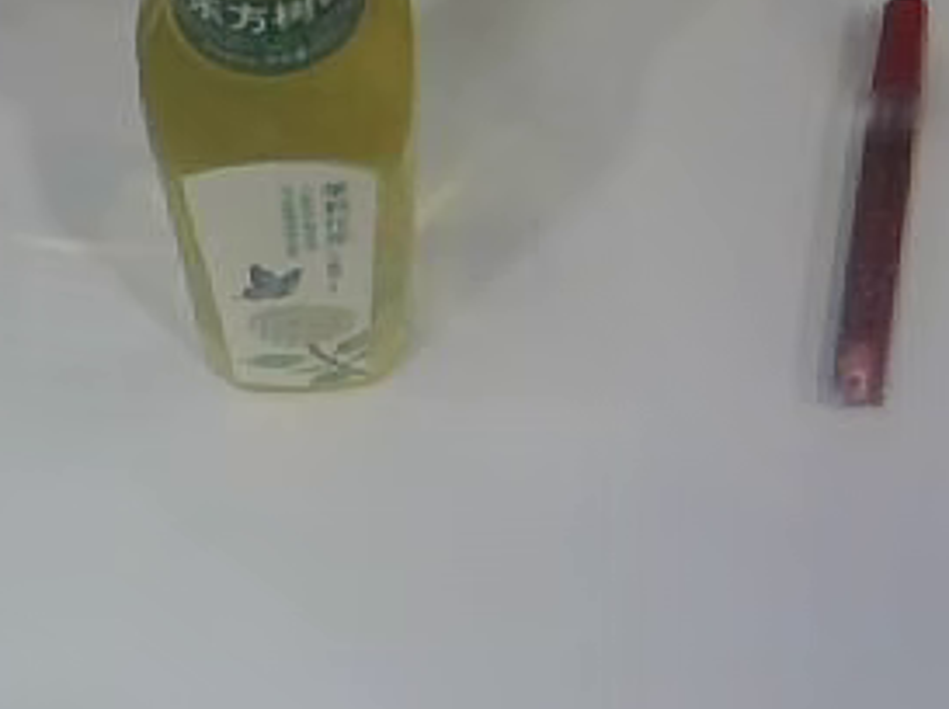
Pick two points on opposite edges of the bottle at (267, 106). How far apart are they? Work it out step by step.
Real size ≈ 5.8 cm
Endpoints: (144, 106), (411, 106)
Size in pixels = 411 - 144 = 267 px
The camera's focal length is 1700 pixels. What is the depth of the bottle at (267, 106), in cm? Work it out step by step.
Distance from the camera = focal length · real size / size in pixels = 1700 · 5.8 / 267 = 36.9 cm
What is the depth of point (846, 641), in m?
0.465
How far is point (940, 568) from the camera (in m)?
0.470
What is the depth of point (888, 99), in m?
0.503
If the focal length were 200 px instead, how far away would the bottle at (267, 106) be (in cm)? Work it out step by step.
Distance from the camera = focal length · real size / size in pixels = 200 · 5.8 / 267 = 4.3 cm
